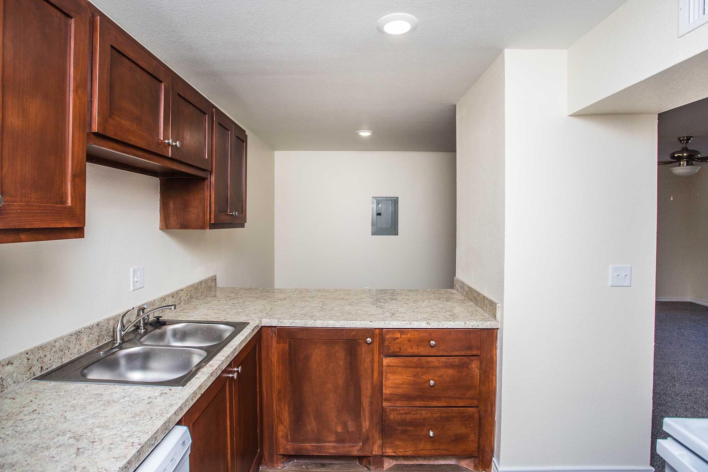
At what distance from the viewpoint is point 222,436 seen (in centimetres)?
151

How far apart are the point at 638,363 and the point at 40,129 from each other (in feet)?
8.72

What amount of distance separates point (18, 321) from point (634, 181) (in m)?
2.70

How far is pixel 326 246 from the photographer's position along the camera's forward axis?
475cm

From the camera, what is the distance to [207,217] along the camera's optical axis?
2.06m

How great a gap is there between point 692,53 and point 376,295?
1968 millimetres

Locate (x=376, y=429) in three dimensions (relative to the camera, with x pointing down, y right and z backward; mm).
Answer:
(1062, 123, -2132)

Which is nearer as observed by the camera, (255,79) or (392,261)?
(255,79)

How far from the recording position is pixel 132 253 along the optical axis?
1902mm

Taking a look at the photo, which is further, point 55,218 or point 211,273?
point 211,273

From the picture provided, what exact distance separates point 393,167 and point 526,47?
9.33ft

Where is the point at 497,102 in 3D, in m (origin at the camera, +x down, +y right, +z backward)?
(-0.71, 0.76, -2.03)

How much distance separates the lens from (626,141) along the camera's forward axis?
1945 millimetres

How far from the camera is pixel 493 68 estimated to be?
207cm

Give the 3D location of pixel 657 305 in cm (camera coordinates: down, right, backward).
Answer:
(106, 468, -605)

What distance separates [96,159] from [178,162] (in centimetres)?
32

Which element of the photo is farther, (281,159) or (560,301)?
(281,159)

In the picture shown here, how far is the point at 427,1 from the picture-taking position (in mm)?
1428

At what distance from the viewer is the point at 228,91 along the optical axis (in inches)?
97.0

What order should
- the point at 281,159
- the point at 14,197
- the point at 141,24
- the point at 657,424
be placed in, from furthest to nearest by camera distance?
the point at 281,159
the point at 657,424
the point at 141,24
the point at 14,197

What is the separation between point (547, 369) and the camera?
201 centimetres

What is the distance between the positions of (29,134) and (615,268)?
7.91ft

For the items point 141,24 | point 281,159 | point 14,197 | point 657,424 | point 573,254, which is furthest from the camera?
point 281,159
